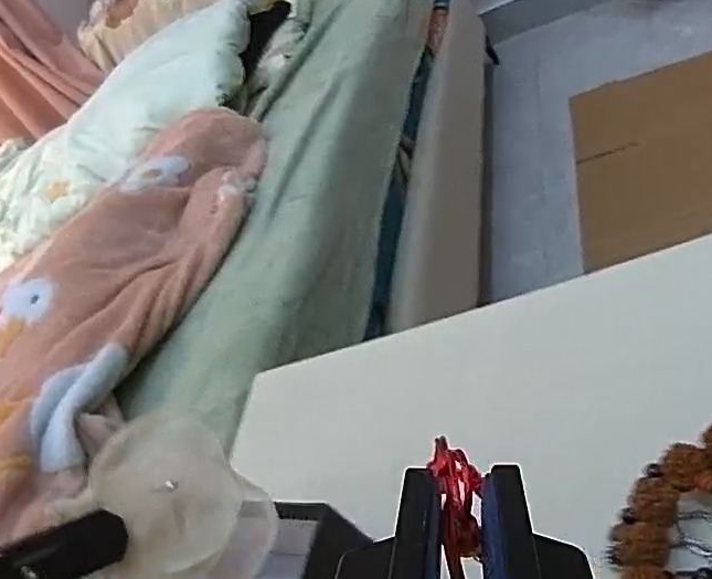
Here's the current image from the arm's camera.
The surface at (574,76) is at a depth of one hundred thirty-eight centimetres.
In camera coordinates, the surface at (652,20) has a depth of one hundred thirty-eight centimetres.
Comparing the surface at (487,147) with the surface at (312,63), the nearer to the camera is the surface at (312,63).
The surface at (46,401) appears at a camera distance of fifty centimetres.
From where the picture was taken, the surface at (704,129) is about one hundred three centimetres away.
